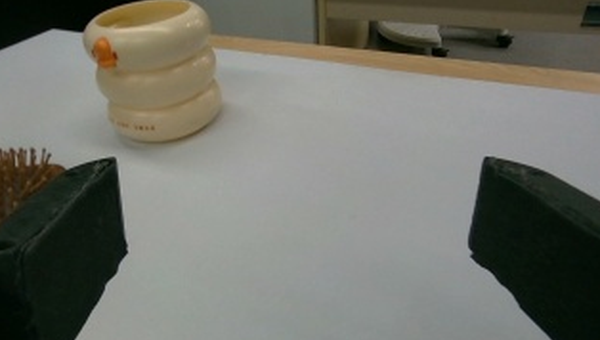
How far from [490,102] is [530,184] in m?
0.313

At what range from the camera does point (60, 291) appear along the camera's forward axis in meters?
0.067

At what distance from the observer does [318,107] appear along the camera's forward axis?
0.381m

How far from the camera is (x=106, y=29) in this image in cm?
29.0

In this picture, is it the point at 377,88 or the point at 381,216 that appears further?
the point at 377,88

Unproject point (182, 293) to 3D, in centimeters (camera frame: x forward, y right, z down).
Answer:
(22.3, -6.4, 6.7)

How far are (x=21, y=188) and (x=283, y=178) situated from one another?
0.178 m

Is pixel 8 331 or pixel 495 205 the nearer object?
pixel 8 331

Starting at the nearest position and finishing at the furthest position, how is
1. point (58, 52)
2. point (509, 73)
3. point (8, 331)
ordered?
1. point (8, 331)
2. point (509, 73)
3. point (58, 52)

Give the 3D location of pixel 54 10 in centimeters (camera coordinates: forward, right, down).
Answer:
(142.7, -90.9, -59.1)

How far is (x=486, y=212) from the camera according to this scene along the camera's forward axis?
98mm

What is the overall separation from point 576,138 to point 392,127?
0.423 ft

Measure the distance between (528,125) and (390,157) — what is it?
11.6cm

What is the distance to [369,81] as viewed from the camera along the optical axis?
1.371ft

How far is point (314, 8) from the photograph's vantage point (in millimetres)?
1486

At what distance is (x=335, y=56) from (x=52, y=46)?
41.2cm

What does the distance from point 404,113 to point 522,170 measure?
0.279 m

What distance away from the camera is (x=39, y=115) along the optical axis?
401 millimetres

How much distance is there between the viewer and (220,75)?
451mm

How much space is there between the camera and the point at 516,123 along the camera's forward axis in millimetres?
341

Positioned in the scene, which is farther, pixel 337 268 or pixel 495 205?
pixel 337 268

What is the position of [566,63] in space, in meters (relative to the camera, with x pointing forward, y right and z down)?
(1.678, 1.024, -0.412)

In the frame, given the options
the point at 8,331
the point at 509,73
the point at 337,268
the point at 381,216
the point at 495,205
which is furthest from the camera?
the point at 509,73
